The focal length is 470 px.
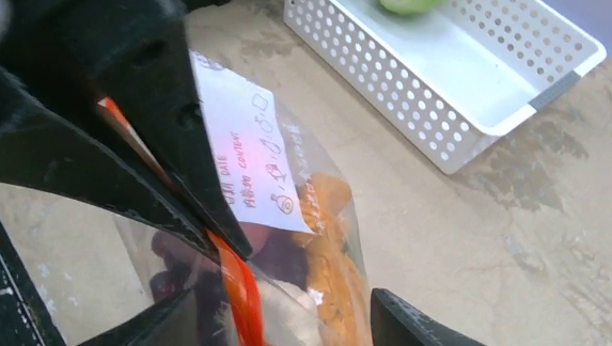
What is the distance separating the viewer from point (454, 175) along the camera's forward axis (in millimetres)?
470

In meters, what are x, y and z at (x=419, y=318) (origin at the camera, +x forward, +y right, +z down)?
(0.112, 0.027, 0.035)

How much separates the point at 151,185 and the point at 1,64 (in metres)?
0.054

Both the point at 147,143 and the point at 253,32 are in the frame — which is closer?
the point at 147,143

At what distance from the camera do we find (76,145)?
0.336 feet

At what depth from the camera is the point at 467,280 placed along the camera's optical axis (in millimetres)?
408

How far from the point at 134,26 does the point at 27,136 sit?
0.030 m

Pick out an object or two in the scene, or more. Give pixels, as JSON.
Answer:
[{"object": "zip-top bag", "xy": [298, 242]}]

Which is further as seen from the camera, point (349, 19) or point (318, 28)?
point (318, 28)

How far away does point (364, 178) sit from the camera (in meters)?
0.451

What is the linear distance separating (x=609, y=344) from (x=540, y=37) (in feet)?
1.059

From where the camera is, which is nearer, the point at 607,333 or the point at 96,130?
the point at 96,130

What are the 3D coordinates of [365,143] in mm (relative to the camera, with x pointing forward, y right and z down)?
(475, 60, -30)

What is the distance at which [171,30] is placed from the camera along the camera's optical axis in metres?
0.093

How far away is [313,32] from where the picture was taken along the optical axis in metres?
0.514

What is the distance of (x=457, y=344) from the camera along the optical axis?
0.095 metres

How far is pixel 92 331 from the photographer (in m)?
0.338

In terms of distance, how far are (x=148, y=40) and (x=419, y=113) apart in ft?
1.251
